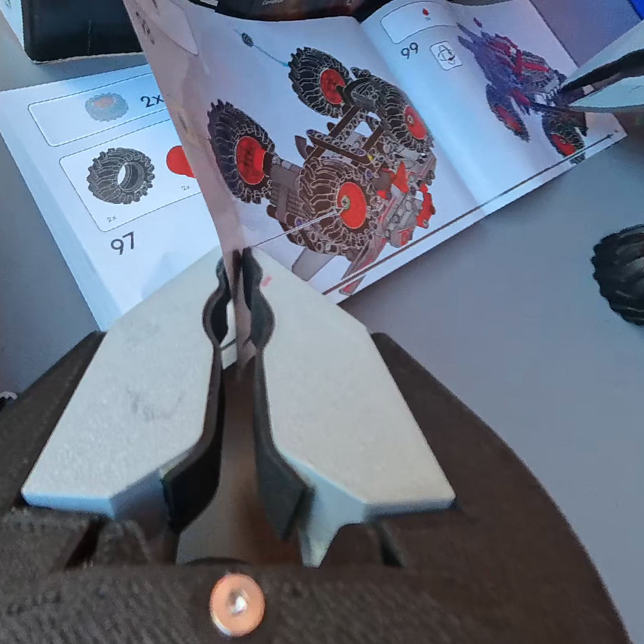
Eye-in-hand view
Input: Which of these two is further from the camera: the open instruction booklet at pixel (373, 126), the surface at (219, 280)?
[A] the open instruction booklet at pixel (373, 126)
[B] the surface at (219, 280)
Output: A
Input: How far back from the surface at (173, 483) is the surface at (14, 337) along the optical axis?
[A] 25 millimeters
[B] 60 millimeters
[C] 39 millimeters
[D] 17 millimeters
Output: B
Input: What's the z-distance of the surface at (520, 483) from the camera?
[A] 75 millimeters
[B] 271 millimeters
[C] 515 millimeters
[D] 142 millimeters
Output: A
Input: Find the real distance, not the image one, between the open instruction booklet at pixel (373, 126) and the surface at (133, 500).
[A] 25 millimeters
[B] 50 millimeters
[C] 101 millimeters
[D] 204 millimeters
Output: D
Input: How far do you reckon the surface at (173, 483) is from the surface at (167, 390)?
Output: 18 millimeters
Input: How far is the surface at (133, 500) from me, looking through this camera?
[A] 62 millimeters
[B] 37 millimeters
[C] 13 millimeters
[D] 22 millimeters
Output: A
Input: What is the direct line distance between the surface at (14, 337) and the surface at (219, 280)?
[A] 46 millimeters
[B] 75 millimeters
Output: B
